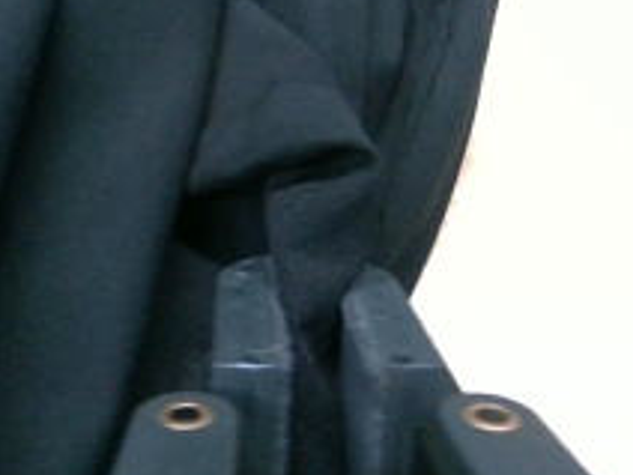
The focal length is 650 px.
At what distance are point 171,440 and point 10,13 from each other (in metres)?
0.069

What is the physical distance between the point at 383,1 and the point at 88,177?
2.63 inches

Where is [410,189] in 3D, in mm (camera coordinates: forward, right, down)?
(127, 17, -9)

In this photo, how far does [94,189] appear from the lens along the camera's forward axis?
9.8 centimetres

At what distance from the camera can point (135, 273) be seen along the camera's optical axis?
0.314 feet

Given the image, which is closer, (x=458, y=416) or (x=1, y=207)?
(x=458, y=416)

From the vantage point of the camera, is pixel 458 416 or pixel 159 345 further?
pixel 159 345

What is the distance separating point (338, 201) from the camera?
0.099m

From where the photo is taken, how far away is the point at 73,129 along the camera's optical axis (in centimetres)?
10.0

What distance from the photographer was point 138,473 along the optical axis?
0.058 metres

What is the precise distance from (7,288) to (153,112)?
1.40 inches

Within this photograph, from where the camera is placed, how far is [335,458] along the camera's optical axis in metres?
0.086

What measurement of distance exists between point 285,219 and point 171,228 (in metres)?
0.021

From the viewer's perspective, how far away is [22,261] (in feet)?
0.309

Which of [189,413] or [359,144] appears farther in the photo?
[359,144]

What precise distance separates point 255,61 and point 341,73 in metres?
0.016

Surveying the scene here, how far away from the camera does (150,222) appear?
0.098m

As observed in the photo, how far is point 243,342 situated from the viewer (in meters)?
0.080

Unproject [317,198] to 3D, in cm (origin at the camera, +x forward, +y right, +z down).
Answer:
(9.8, 0.0, -0.6)

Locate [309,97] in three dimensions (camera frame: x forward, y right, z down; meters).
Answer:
(0.106, -0.002, -0.023)

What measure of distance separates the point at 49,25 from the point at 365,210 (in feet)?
0.187
